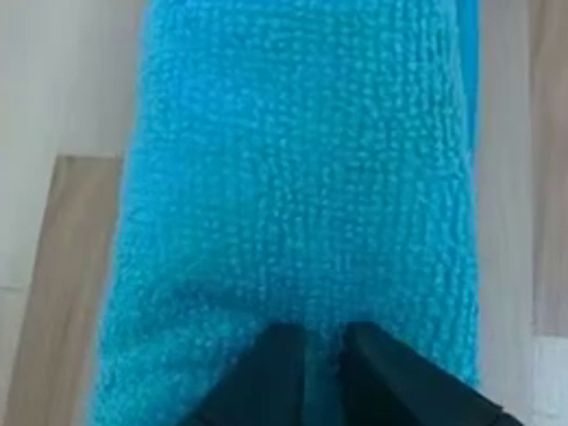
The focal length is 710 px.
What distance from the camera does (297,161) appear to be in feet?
0.378

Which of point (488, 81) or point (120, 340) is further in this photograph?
point (488, 81)

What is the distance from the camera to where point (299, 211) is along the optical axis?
0.113m

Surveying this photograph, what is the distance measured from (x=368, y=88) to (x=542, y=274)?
45 mm

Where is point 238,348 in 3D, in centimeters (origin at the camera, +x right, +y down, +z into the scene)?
(-0.7, 2.1, 10.7)

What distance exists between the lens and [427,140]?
0.384 ft

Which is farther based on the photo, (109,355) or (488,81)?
(488,81)

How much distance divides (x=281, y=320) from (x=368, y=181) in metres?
0.026

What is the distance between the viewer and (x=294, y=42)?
4.79 inches

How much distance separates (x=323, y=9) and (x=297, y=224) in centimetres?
3.9

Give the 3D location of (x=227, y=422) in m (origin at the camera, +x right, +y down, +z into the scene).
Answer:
(-0.006, 0.021, 0.071)

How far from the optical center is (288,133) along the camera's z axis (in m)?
0.117

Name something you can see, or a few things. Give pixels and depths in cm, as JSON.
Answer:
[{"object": "rolled blue towel", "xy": [305, 118], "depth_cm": 11.8}]

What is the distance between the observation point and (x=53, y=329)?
4.75 inches

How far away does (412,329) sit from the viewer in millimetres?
109

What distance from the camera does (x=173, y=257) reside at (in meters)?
0.113

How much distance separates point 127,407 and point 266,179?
1.65 inches
